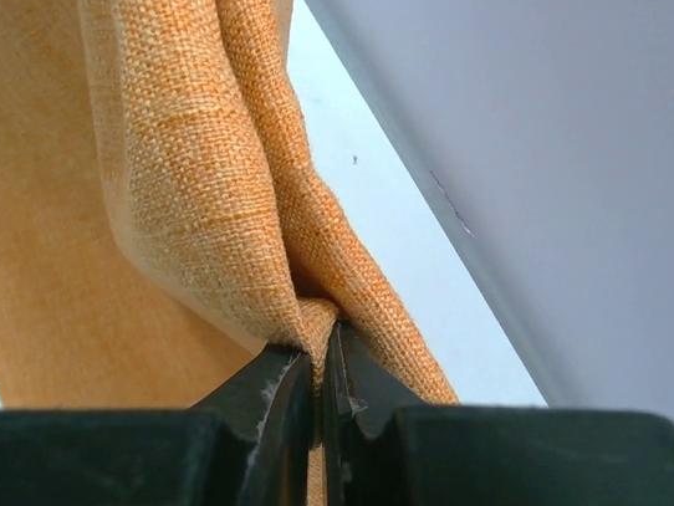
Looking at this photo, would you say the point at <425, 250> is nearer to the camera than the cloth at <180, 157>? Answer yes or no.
No
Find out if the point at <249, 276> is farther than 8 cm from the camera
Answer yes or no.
Yes
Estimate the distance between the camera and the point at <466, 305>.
61.2 cm
